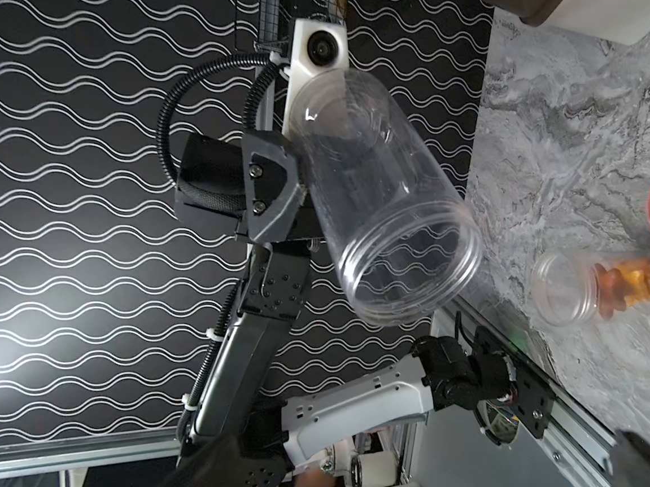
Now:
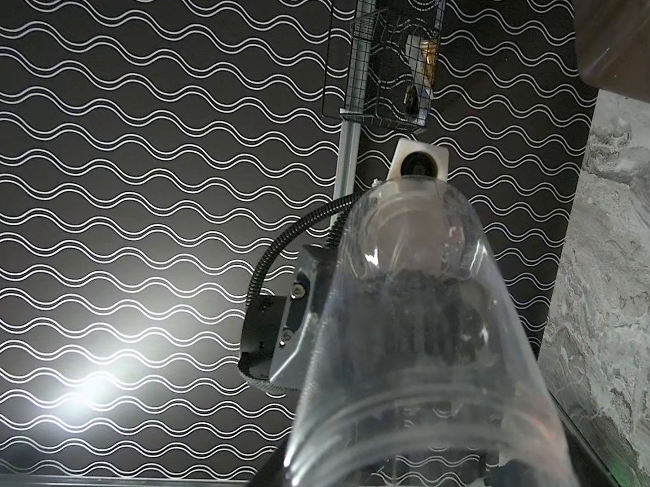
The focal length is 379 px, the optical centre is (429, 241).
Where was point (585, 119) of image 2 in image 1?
[481, 64]
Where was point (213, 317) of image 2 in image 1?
[130, 262]
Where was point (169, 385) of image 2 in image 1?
[83, 337]
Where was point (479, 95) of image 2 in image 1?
[388, 37]
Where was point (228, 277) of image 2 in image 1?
[144, 218]
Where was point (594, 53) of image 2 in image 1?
out of view
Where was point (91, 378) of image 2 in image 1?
out of view
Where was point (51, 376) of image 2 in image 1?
out of view
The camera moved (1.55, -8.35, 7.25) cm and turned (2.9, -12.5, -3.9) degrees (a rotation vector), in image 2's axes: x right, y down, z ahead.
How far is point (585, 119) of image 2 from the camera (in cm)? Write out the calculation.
In image 1: (481, 64)
Lens distortion: small, but non-square pixels can throw off triangulation
Depth by eye ≈ 69.1 cm
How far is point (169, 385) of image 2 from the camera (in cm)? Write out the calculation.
In image 1: (83, 337)
Lens distortion: small, but non-square pixels can throw off triangulation
Depth by eye ≈ 64.2 cm
